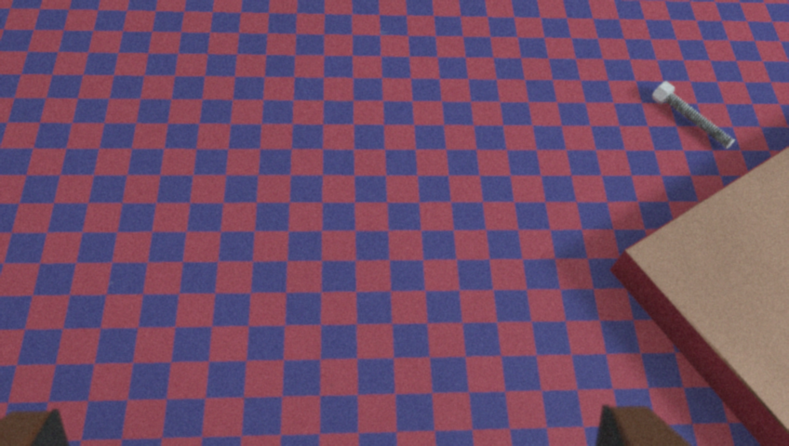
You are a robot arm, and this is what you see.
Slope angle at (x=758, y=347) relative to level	0°
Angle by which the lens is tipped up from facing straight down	30°
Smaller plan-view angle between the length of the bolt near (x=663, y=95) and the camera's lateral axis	48°
